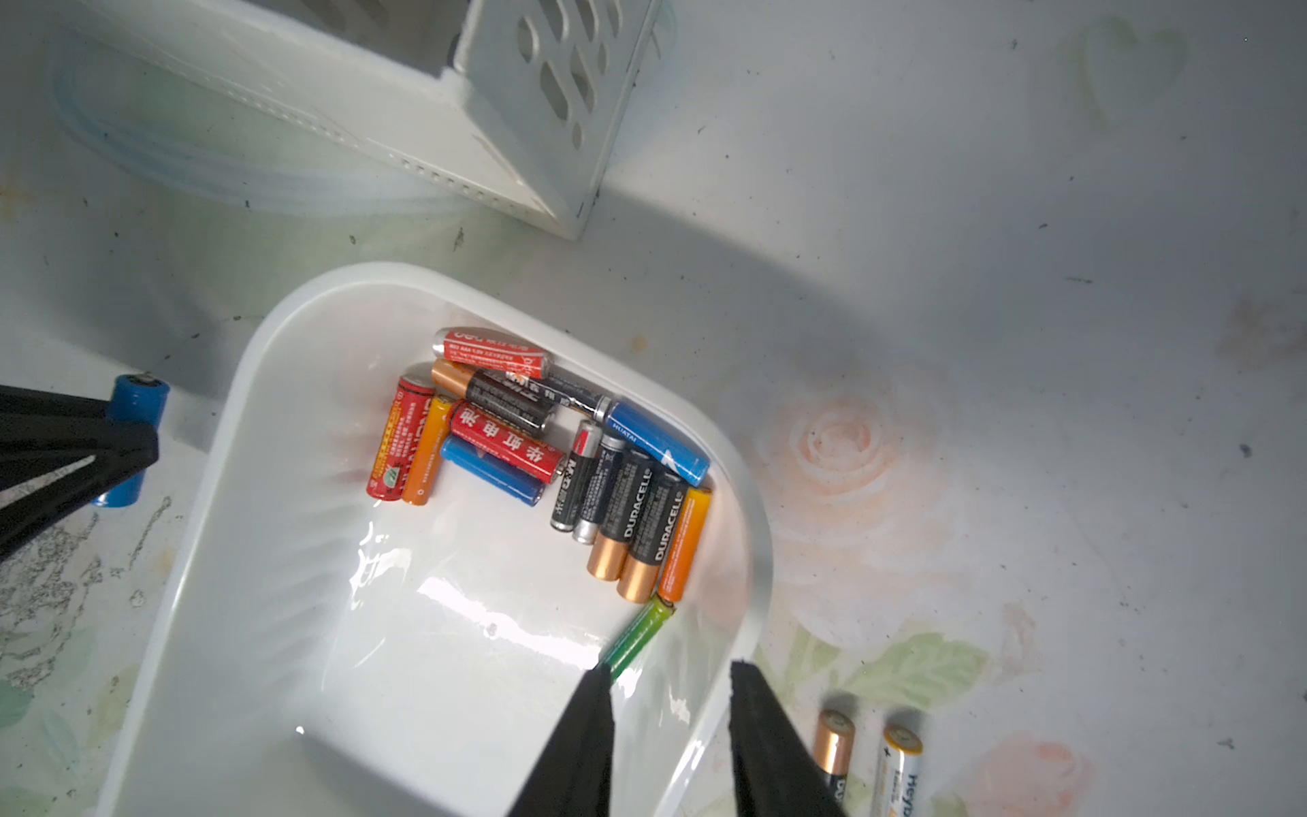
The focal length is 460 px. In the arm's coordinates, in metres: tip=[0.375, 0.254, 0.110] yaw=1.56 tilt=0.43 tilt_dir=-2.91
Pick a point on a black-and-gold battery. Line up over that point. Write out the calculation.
Black-and-gold battery: pixel (660, 517)
Going straight down, the gripper lands at: (683, 545)
Offset right in the image ≈ -0.009 m
Offset up in the image ≈ 0.011 m
Image right, in the arm's axes = (cos(yaw), sin(yaw)) = (cos(1.56), sin(1.56)) = (0.011, 1.000)
Image up, in the arm's axes = (-sin(yaw), cos(yaw)) = (-1.000, 0.011)
Move = offset right × image right + offset up × image up = -0.009 × (0.011, 1.000) + 0.011 × (-1.000, 0.011) = (-0.011, -0.009) m
New position = tip + move = (0.375, 0.254) + (-0.011, -0.009) = (0.364, 0.245) m
Length of the move = √((-0.011)² + (-0.009)²) = 0.014 m
Lined up before moving (within 0.02 m)? 0.014 < 0.02, so yes
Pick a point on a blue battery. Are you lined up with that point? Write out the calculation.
Blue battery: pixel (460, 452)
Going straight down, the gripper lands at: (683, 545)
Offset right in the image ≈ -0.090 m
Offset up in the image ≈ 0.034 m
Image right, in the arm's axes = (cos(yaw), sin(yaw)) = (cos(1.56), sin(1.56)) = (0.011, 1.000)
Image up, in the arm's axes = (-sin(yaw), cos(yaw)) = (-1.000, 0.011)
Move = offset right × image right + offset up × image up = -0.090 × (0.011, 1.000) + 0.034 × (-1.000, 0.011) = (-0.035, -0.090) m
New position = tip + move = (0.375, 0.254) + (-0.035, -0.090) = (0.340, 0.164) m
Length of the move = √((-0.035)² + (-0.090)²) = 0.097 m
Lined up (within 0.02 m)? 0.097 ≥ 0.02, so no
